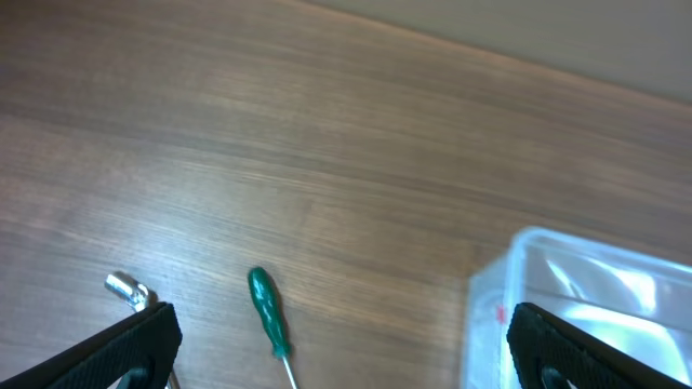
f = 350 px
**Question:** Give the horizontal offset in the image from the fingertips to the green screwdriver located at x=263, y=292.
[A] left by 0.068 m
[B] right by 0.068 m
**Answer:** [A] left by 0.068 m

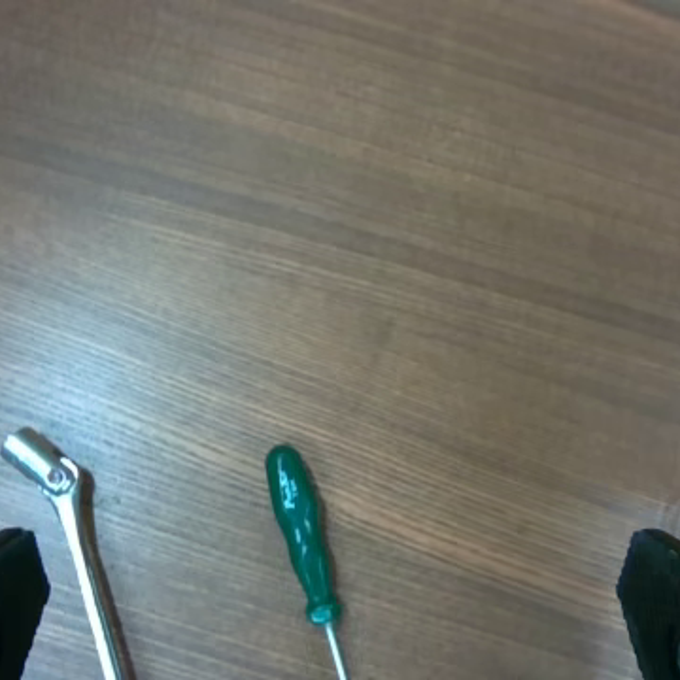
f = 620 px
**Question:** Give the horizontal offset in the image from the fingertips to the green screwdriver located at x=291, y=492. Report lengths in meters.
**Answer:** Left by 0.019 m

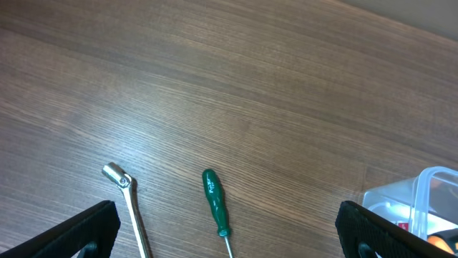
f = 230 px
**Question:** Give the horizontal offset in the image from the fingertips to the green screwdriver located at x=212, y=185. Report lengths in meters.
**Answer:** Left by 0.019 m

